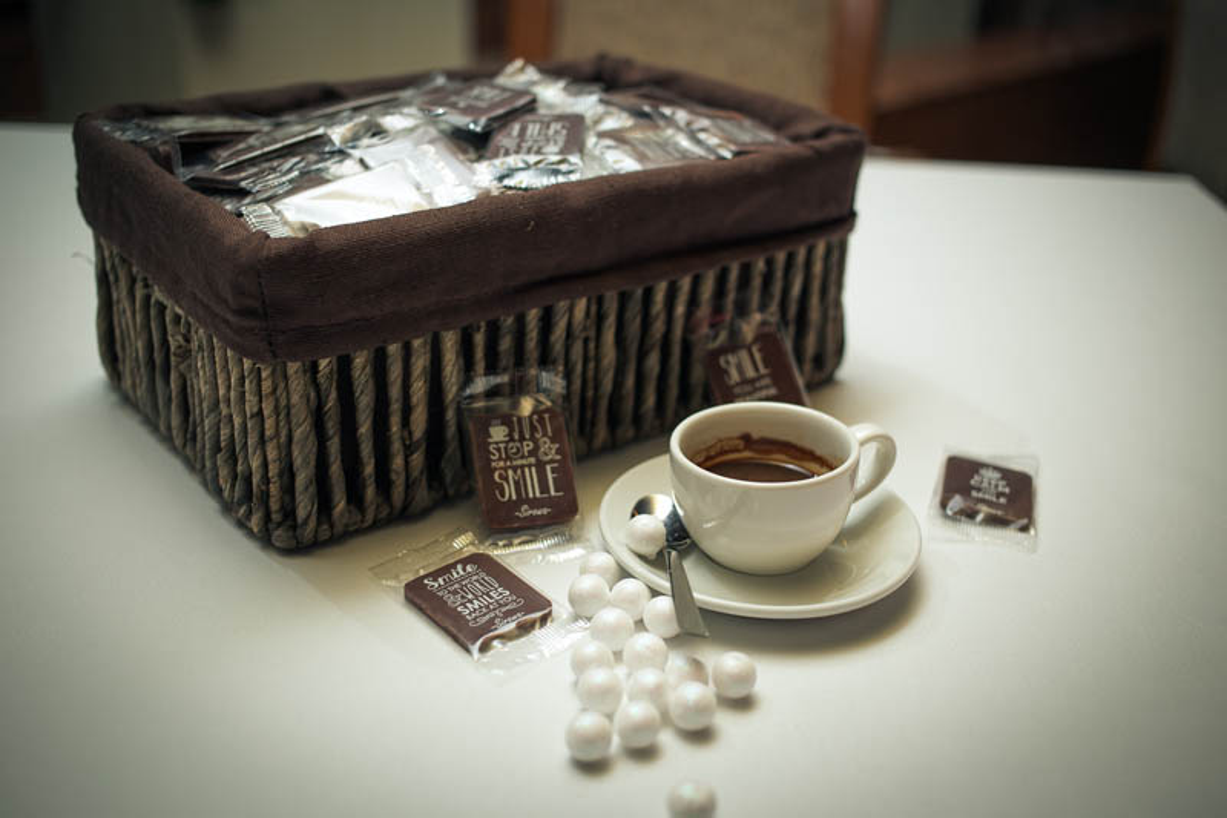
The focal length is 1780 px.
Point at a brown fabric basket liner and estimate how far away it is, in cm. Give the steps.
Pixel: (473, 234)
Edge pixels: (98, 234), (853, 191)
Span in pixels = sqrt((853 - 98)^2 + (234 - 191)^2) = 756 px
True span ≈ 30.2 cm
Depth = focal length * true span / span in pixels = 1780 * 30.2 / 756 = 71.1 cm
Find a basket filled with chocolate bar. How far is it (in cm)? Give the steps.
Pixel: (448, 264)
Edge pixels: (98, 319), (847, 203)
Span in pixels = sqrt((847 - 98)^2 + (319 - 203)^2) = 758 px
True span ≈ 31.4 cm
Depth = focal length * true span / span in pixels = 1780 * 31.4 / 758 = 73.7 cm
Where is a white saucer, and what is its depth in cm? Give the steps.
Pixel: (793, 593)
Edge pixels: (606, 540), (913, 568)
Span in pixels = sqrt((913 - 606)^2 + (568 - 540)^2) = 308 px
True span ≈ 11.8 cm
Depth = focal length * true span / span in pixels = 1780 * 11.8 / 308 = 68.2 cm
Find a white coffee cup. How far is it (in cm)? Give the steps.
Pixel: (770, 505)
Edge pixels: (677, 504), (893, 462)
Span in pixels = sqrt((893 - 677)^2 + (504 - 462)^2) = 220 px
True span ≈ 8.2 cm
Depth = focal length * true span / span in pixels = 1780 * 8.2 / 220 = 66.3 cm
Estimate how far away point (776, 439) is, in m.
0.709
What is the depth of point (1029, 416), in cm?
83.8
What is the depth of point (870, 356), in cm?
90.4
